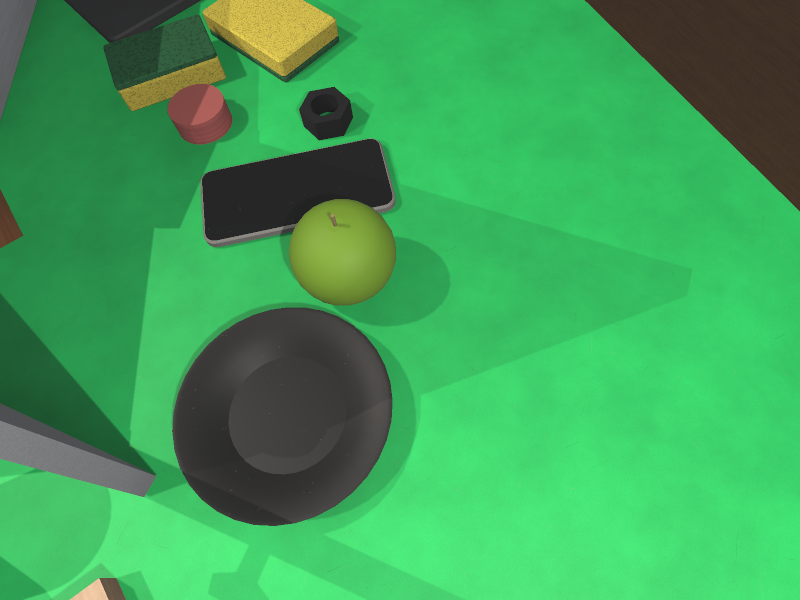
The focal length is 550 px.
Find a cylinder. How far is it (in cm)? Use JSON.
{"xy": [200, 113], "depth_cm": 46.8}
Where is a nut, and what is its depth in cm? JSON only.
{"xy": [325, 105], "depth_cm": 48.5}
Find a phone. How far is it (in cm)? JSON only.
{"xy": [291, 190], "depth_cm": 44.4}
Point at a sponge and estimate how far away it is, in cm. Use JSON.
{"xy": [274, 32], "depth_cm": 50.6}
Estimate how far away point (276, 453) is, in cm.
35.4
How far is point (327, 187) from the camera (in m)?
0.444
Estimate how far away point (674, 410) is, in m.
0.356
